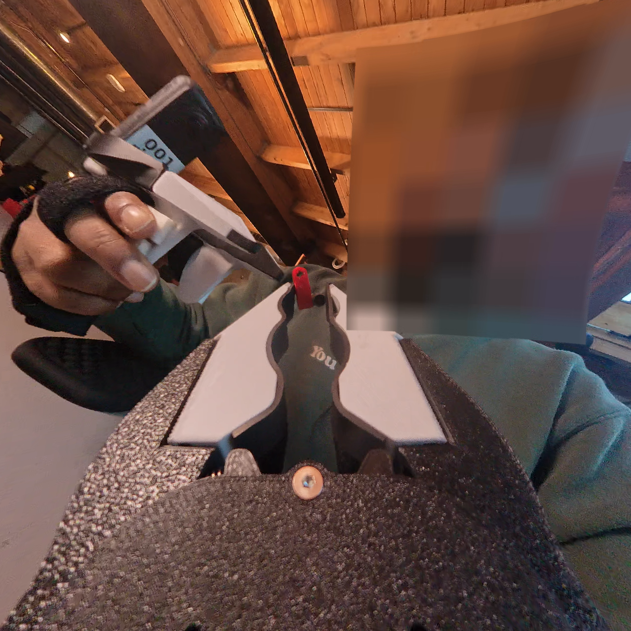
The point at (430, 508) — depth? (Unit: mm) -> About 49 millimeters
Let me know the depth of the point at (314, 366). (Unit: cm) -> About 30 centimeters
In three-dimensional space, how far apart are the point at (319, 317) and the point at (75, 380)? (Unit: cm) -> About 26 centimeters
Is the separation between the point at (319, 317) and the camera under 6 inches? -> No
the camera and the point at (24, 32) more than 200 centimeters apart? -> Yes
